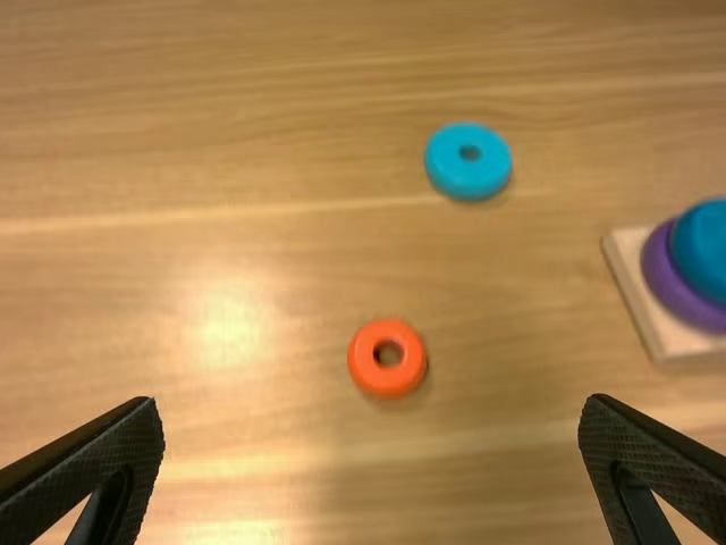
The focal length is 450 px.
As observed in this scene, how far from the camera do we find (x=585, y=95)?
1.221ft

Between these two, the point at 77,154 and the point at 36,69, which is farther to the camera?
the point at 36,69

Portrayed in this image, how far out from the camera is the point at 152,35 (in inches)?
15.70

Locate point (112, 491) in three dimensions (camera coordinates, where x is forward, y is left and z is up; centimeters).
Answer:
(6.7, 3.9, -3.3)

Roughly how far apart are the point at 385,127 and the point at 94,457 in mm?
320

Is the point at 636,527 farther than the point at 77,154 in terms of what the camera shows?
No

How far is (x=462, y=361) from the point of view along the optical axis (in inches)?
10.13

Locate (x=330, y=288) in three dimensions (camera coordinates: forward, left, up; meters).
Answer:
(0.278, 0.023, -0.012)

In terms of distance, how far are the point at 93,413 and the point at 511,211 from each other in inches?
11.25

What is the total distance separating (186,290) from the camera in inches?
10.85

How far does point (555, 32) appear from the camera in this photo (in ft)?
1.361

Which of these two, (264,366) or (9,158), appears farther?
(9,158)

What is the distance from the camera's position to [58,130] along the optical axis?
1.115ft

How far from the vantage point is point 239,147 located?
335mm

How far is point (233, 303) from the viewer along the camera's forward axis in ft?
0.892

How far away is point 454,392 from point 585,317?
0.321 feet

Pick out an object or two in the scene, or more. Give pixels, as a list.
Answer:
- orange ring (386, 380)
- purple ring (669, 290)
- light blue ring (471, 183)

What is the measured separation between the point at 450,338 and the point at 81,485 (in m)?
0.222
